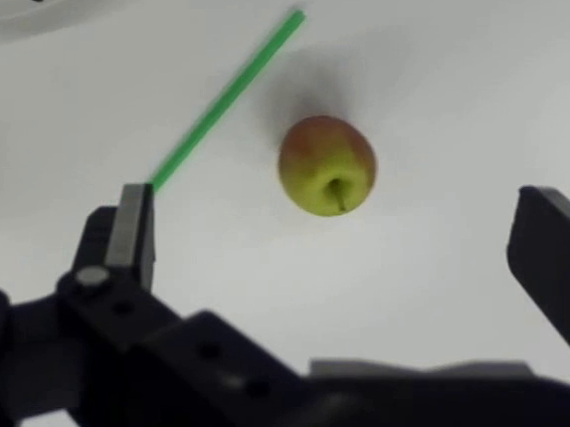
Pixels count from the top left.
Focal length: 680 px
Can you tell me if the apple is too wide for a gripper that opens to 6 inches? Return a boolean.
False
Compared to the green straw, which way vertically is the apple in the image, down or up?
Down
